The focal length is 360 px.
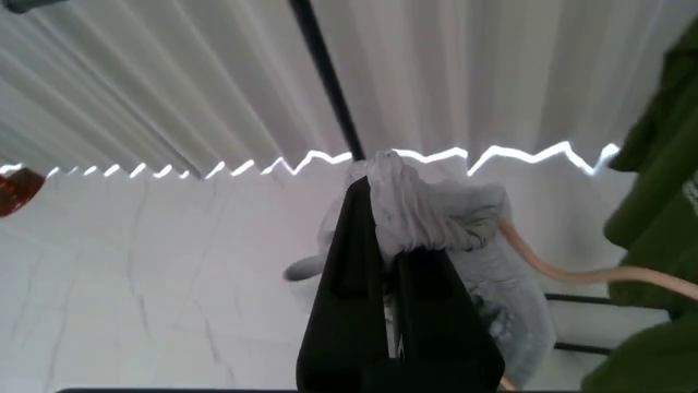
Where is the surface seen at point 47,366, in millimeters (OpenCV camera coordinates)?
(-1254, 706, 1473)

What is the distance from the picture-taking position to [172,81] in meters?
1.350

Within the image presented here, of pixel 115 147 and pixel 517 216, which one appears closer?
pixel 517 216

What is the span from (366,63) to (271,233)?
817mm

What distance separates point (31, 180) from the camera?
2.305m

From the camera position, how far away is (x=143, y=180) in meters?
2.010

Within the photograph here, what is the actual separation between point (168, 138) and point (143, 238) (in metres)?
0.522

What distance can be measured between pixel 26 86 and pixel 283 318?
1.491 m

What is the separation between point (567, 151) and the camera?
52.77 inches

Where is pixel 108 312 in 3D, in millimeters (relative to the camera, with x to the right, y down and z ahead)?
(-1050, 507, 1548)

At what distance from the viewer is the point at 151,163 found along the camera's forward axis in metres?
1.897

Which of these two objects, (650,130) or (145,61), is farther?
(145,61)

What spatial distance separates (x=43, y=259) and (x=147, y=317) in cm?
88.2

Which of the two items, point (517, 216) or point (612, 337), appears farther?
point (517, 216)

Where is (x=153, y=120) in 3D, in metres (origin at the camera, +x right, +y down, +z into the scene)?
(-0.858, -0.342, 1.563)

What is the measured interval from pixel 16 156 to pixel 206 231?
1.524 metres

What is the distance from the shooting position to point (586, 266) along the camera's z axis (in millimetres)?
1140

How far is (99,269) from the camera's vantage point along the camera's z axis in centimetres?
171.3

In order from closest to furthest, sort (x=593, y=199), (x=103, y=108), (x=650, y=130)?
(x=650, y=130) < (x=593, y=199) < (x=103, y=108)

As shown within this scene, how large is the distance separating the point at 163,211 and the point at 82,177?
2.674ft

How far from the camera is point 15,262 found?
75.16 inches

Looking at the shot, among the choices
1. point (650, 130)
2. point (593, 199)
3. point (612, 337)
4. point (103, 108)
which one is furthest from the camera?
point (103, 108)

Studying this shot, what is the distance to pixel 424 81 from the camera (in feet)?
4.002
